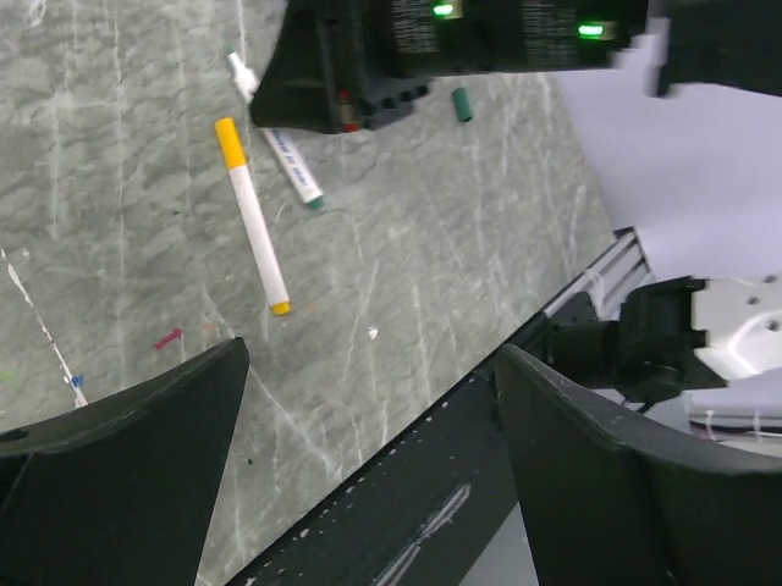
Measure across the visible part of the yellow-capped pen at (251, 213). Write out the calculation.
Physical span ≈ 12.4 cm
Endpoints: (222, 118), (283, 314)
Span in pixels = √((283 - 222)² + (314 - 118)²) = 205 px
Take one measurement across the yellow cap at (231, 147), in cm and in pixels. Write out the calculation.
Physical span ≈ 3.0 cm
Endpoints: (222, 118), (237, 166)
Span in pixels = √((237 - 222)² + (166 - 118)²) = 50 px
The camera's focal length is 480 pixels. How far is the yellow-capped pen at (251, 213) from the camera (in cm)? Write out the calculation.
Depth = focal length × physical span / span in pixels = 480 × 12.4 / 205 = 29.0 cm
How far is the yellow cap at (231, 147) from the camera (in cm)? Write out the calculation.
Depth = focal length × physical span / span in pixels = 480 × 3.0 / 50 = 28.8 cm
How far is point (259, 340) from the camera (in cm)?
28.6
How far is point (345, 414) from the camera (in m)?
0.314
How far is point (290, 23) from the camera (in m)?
0.247
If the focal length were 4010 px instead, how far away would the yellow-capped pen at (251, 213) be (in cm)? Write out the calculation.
Depth = focal length × physical span / span in pixels = 4010 × 12.4 / 205 = 242.6 cm
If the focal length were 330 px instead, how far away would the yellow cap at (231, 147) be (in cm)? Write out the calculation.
Depth = focal length × physical span / span in pixels = 330 × 3.0 / 50 = 19.8 cm
